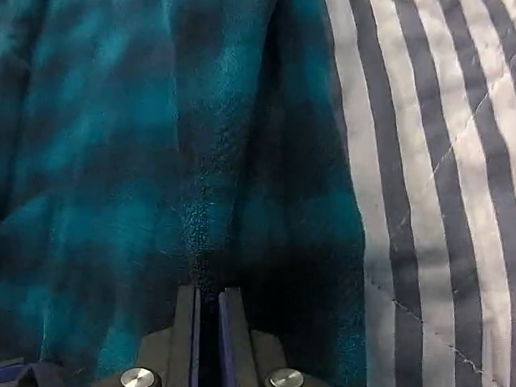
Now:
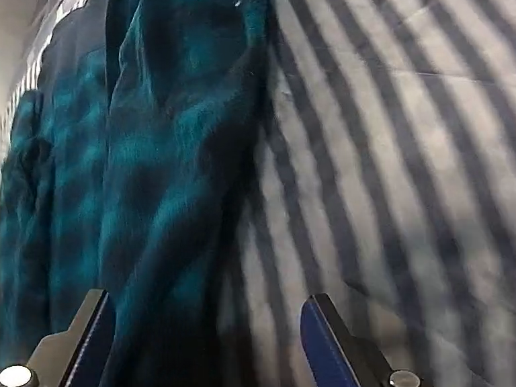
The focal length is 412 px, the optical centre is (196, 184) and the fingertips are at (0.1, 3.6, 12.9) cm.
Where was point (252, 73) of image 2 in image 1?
out of view
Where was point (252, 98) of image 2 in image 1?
out of view
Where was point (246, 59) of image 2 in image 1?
out of view
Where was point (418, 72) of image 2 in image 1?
out of view
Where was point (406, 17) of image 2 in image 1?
out of view
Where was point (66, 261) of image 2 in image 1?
[60, 29]
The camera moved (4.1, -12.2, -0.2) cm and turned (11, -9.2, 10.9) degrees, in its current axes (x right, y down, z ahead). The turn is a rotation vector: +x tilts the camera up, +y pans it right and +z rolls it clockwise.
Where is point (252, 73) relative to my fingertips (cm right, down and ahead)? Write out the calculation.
Match in image 1: out of view, so can't triangulate
Estimated depth ~ 23.5 cm
Right of the camera ~ 3.3 cm
Down from the camera ~ -6.5 cm
Offset = (right, down, depth) - fingertips = (3.3, -6.5, 23.5) - (0.1, 3.6, 12.9) = (3.2, -10.1, 10.6) cm
Between the fingers? no
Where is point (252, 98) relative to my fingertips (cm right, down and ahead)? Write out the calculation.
Match in image 1: out of view, so can't triangulate
Estimated depth ~ 23.2 cm
Right of the camera ~ 3.2 cm
Down from the camera ~ -5.0 cm
Offset = (right, down, depth) - fingertips = (3.2, -5.0, 23.2) - (0.1, 3.6, 12.9) = (3.1, -8.6, 10.3) cm
Between the fingers? no
